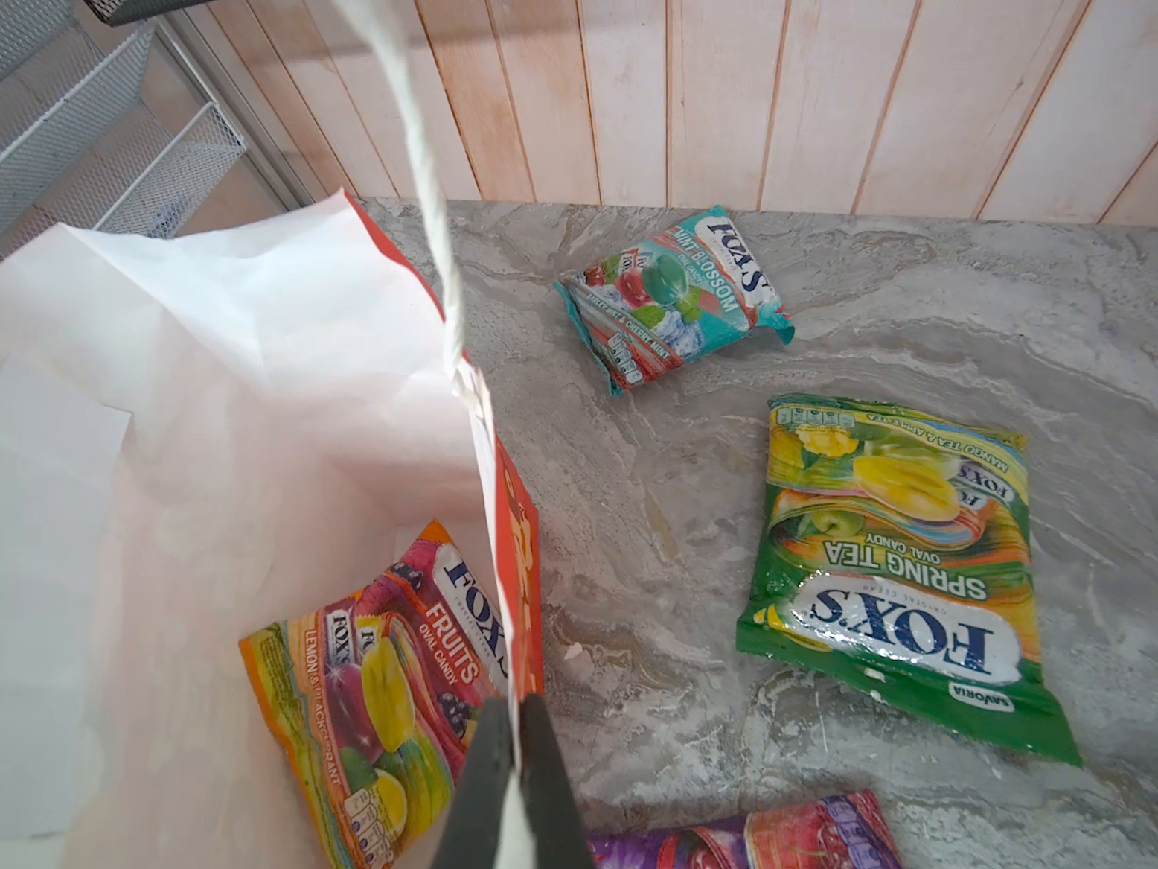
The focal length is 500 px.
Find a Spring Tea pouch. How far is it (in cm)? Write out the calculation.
Pixel: (894, 600)
Endpoints: (906, 710), (947, 422)
Size in the image = √((947 − 906)² + (710 − 422)²) = 291 px
Physical size ≈ 15.4 cm
Depth = focal length × physical size / size in the image = 500 × 15.4 / 291 = 26.5 cm
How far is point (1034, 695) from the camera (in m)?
0.229
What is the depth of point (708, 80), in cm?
36.7
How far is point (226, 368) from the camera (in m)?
0.211
